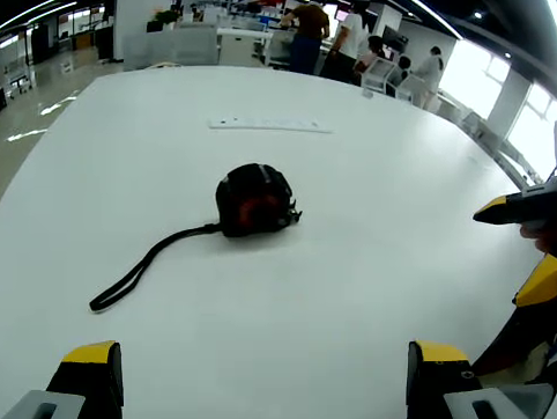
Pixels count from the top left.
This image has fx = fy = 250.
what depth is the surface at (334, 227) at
13.9 inches
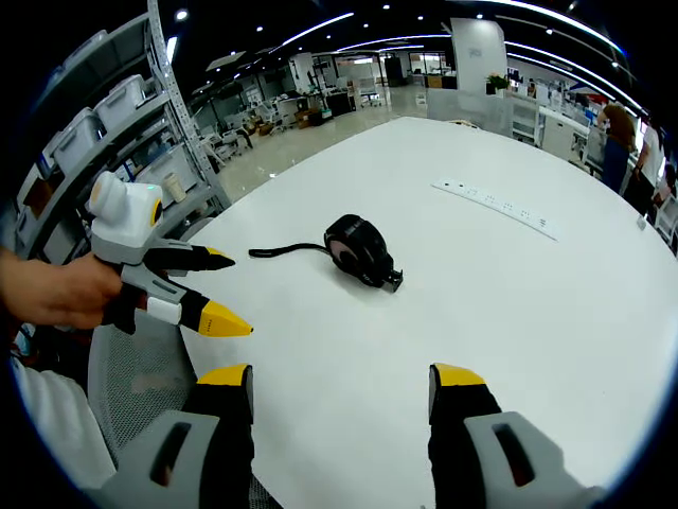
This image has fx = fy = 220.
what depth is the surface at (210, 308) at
6.5 inches
